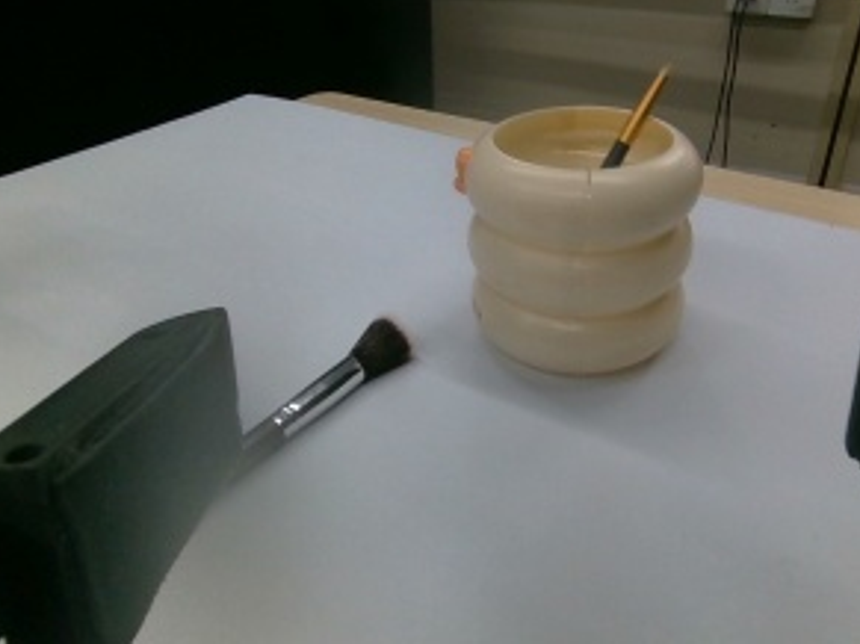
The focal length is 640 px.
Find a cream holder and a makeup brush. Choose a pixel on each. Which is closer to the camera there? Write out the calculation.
Cream holder: pixel (583, 234), depth ≈ 24.9 cm
Makeup brush: pixel (382, 350), depth ≈ 29.9 cm
Depths: 24.9 < 29.9
Closer to the camera: cream holder
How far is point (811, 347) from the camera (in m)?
0.306
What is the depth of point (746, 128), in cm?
146.7
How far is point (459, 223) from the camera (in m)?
0.427
